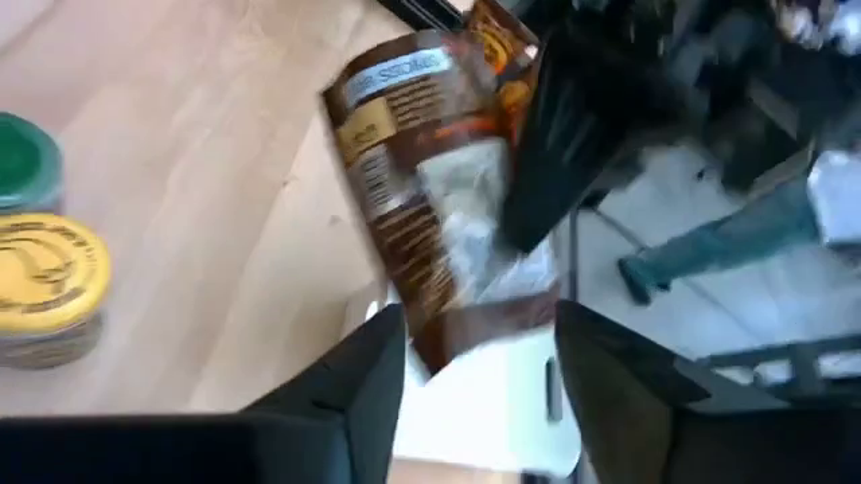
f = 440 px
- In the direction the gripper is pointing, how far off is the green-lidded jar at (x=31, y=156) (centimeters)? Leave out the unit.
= 8.7
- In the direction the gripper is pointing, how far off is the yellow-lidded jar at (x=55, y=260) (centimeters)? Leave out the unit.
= 6.4
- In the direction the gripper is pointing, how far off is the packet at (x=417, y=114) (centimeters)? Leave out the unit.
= 6.2
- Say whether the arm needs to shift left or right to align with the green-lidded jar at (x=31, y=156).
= left
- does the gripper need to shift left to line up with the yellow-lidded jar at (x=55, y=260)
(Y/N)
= Y
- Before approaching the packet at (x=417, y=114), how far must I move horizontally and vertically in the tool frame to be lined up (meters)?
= left 0.016, up 0.045
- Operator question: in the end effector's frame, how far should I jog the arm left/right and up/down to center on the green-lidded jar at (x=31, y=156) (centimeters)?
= left 17.9, up 2.7
